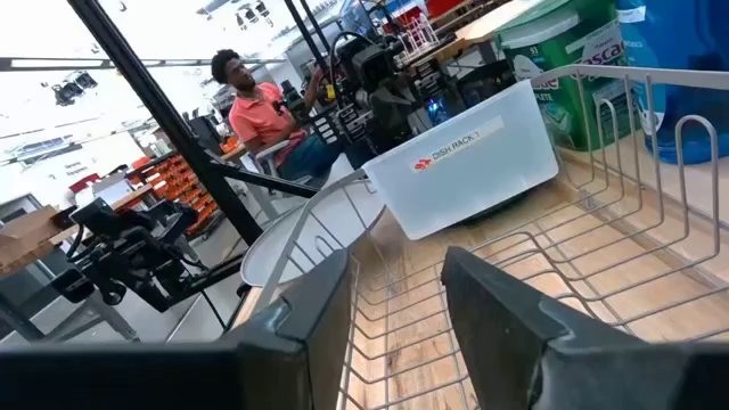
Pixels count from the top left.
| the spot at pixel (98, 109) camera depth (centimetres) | 504 |
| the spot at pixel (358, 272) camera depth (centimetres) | 53 |
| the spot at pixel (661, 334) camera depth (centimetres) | 24 |
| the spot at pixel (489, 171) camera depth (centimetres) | 35 |
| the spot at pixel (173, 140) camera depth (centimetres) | 72 |
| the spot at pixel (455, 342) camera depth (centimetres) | 33 |
